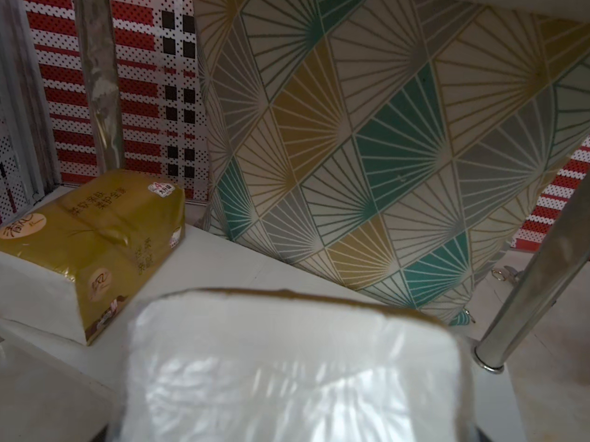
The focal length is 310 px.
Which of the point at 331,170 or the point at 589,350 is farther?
the point at 589,350

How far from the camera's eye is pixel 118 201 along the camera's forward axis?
0.282 metres

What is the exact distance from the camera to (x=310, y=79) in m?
0.260

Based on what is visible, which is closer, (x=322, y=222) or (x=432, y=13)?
(x=432, y=13)

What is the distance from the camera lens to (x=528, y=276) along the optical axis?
0.271 metres

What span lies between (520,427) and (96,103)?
1.622 feet

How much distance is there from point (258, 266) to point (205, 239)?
7.6 centimetres

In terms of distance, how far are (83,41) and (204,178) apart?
325 millimetres

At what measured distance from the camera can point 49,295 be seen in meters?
0.225

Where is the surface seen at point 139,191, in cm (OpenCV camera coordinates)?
(-15.3, -2.7, 30.5)

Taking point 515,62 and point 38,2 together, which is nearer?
point 515,62

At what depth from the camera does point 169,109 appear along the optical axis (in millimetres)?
542

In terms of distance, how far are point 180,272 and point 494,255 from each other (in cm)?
32.9

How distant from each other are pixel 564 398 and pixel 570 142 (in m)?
0.306

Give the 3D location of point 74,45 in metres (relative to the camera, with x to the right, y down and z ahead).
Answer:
(-0.344, -0.257, 0.480)

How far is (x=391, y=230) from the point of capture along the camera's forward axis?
0.993 ft

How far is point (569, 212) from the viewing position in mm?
244

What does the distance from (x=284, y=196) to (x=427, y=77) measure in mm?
161

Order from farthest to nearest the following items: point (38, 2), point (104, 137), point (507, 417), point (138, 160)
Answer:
point (138, 160)
point (38, 2)
point (104, 137)
point (507, 417)

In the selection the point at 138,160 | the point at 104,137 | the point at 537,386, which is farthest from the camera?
the point at 138,160

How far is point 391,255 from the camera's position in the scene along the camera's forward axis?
12.62 inches

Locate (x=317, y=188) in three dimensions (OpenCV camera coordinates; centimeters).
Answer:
(2.2, -2.9, 30.3)

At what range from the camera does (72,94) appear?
0.517m
